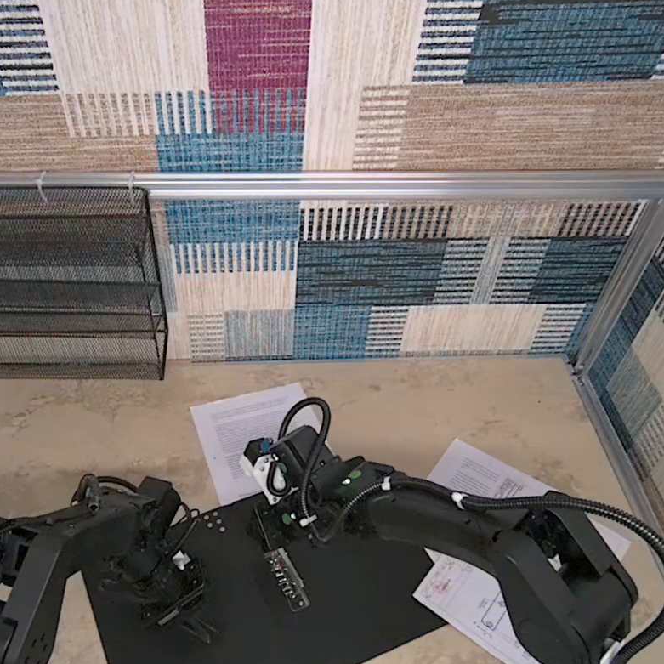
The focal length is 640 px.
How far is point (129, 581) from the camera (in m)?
0.806
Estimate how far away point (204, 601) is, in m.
0.830
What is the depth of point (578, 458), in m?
1.100
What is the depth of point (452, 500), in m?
0.597
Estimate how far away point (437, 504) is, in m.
0.622
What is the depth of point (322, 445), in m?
0.770
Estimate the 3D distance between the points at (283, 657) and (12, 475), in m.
0.543
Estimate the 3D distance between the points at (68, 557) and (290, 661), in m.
0.453
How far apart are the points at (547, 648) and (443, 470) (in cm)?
55.1
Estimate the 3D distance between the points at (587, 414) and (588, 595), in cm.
72.4
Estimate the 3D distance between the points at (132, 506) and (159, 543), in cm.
9.3
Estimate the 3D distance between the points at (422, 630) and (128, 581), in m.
0.418
